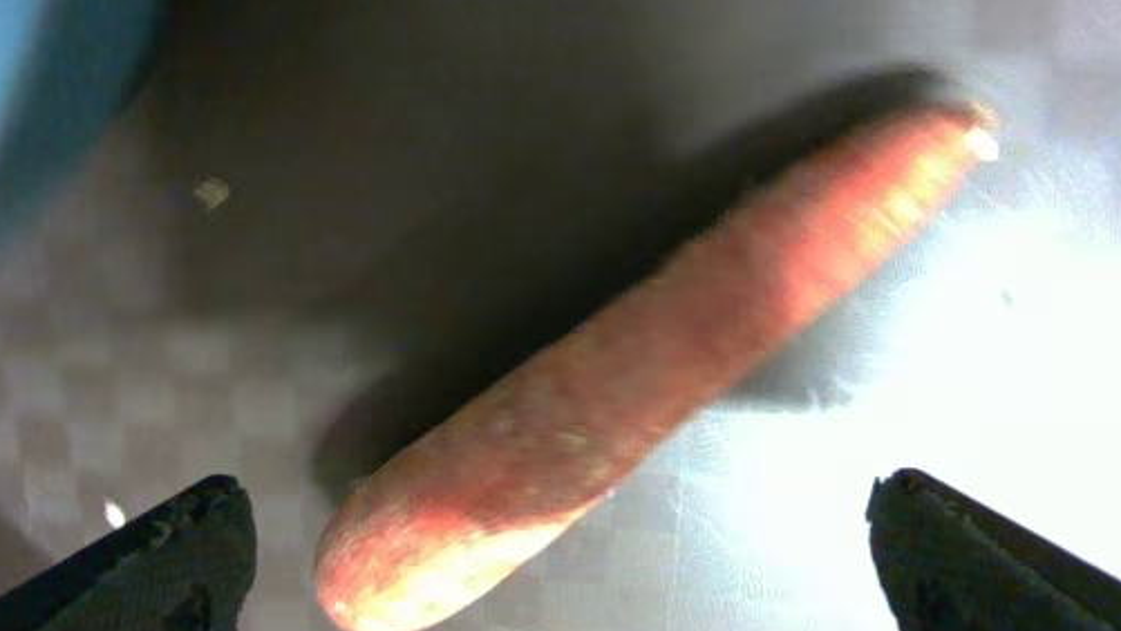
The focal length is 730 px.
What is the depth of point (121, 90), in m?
0.123
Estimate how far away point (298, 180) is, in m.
0.129
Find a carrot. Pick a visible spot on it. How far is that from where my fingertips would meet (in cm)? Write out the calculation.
Where the fingertips would meet: at (549, 511), depth ≈ 9.5 cm
Carrot: at (493, 484), depth ≈ 11.0 cm
Forward = object depth - fingertip depth = 11.0 - 9.5 = 1.5 cm
Right of the fingertips ≈ -0.9 cm
Down from the fingertips ≈ 0.1 cm
Distance = √(forward² + right² + down²) = √(1.5² + (-0.9)² + 0.1²) = 1.8 cm
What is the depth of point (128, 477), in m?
0.148
